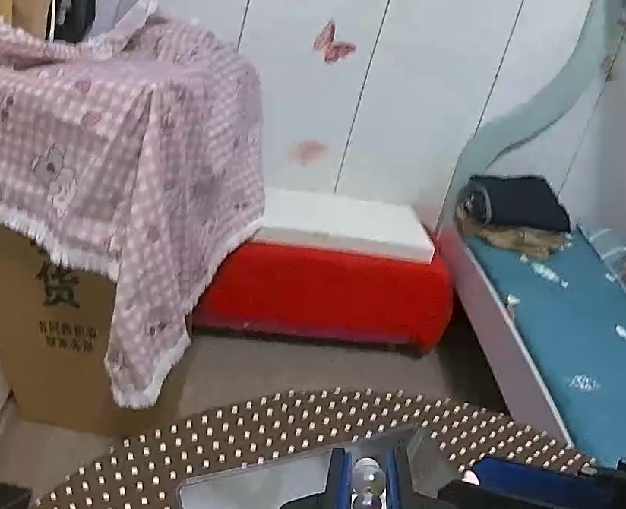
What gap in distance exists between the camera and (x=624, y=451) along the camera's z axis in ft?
2.293

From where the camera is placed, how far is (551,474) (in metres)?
0.151

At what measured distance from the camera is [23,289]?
33.96 inches

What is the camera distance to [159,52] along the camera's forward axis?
1097 mm

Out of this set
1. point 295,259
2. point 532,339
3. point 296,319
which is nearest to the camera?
point 532,339

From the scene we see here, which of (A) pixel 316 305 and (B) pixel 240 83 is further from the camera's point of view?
(A) pixel 316 305

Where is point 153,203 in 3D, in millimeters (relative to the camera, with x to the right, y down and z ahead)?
(-255, -88, 727)

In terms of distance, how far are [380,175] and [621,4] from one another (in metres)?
1.060

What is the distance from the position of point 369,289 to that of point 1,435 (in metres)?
1.118

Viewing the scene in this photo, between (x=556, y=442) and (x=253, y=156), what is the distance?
1131 millimetres

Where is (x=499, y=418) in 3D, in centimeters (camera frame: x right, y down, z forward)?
(15.6, 13.5, 35.5)

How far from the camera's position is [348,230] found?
1.360 meters

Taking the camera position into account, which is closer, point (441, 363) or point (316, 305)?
point (316, 305)

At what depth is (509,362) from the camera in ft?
3.371

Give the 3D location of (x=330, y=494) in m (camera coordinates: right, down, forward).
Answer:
(0.003, 0.052, 0.093)

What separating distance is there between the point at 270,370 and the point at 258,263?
1.074ft

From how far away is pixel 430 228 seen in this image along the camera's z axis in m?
1.652

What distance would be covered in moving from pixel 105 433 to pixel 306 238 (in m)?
0.756

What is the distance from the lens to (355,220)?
1.431 meters

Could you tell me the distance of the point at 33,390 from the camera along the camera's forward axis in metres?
1.005

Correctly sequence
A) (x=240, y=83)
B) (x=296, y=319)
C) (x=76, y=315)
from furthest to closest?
(x=296, y=319) > (x=240, y=83) > (x=76, y=315)

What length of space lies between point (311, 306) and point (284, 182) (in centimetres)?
44.8

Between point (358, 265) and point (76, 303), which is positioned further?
point (358, 265)
